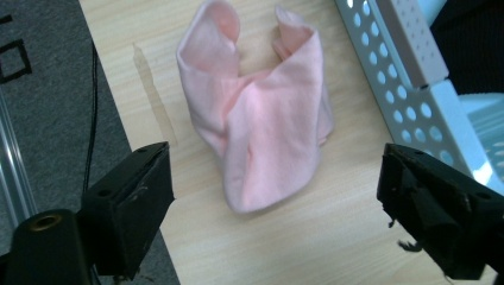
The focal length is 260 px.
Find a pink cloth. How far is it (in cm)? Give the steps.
Position in the image: (262, 113)
Endpoints: (190, 116), (322, 83)
Apparent size = sqrt((322 - 190)^2 + (116 - 83)^2) = 136 px
True size: about 9.4 cm
Depth = focal length * true size / apparent size = 260 * 9.4 / 136 = 18.0 cm
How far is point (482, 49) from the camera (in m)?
0.191
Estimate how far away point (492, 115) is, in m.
0.202
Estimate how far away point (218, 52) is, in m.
0.184
